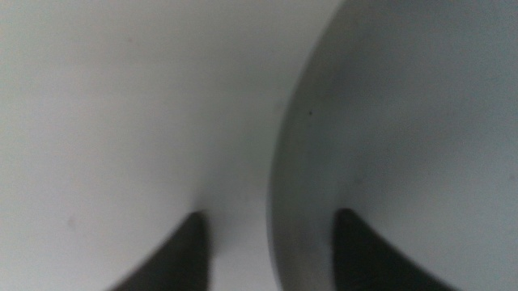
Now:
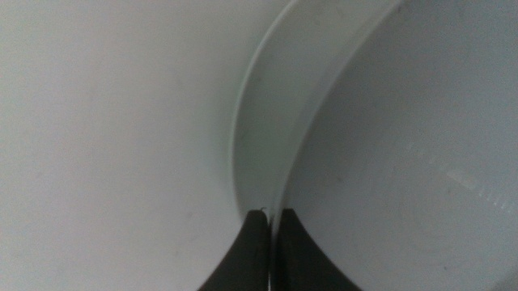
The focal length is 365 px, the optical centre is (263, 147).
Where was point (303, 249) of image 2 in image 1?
on the gripper
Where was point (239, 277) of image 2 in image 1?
on the gripper
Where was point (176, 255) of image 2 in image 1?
out of view
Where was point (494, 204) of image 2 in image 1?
out of view
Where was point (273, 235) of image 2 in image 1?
on the gripper
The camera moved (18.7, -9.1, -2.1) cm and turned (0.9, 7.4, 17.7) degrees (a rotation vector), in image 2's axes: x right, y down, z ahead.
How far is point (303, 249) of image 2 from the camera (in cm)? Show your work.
In image 1: it moves with the camera, so can't triangulate
Depth by eye ≈ 9.0 cm
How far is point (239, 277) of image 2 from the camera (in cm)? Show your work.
In image 1: it moves with the camera, so can't triangulate
Depth by eye ≈ 7.8 cm
